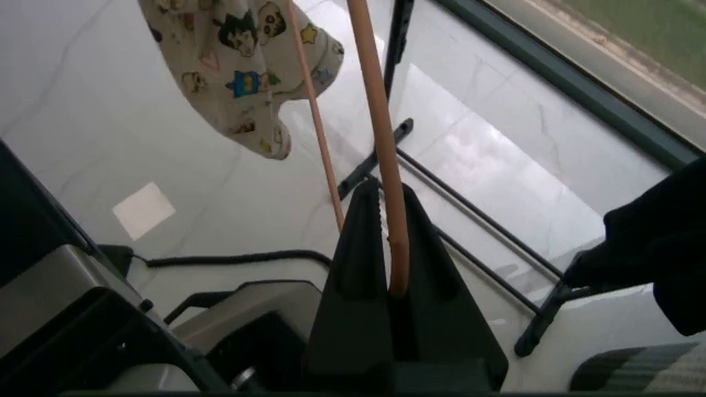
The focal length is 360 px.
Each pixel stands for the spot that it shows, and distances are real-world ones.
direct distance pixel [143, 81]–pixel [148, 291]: 27 inches
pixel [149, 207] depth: 39 inches
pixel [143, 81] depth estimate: 45 inches
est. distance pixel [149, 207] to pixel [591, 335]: 47 inches
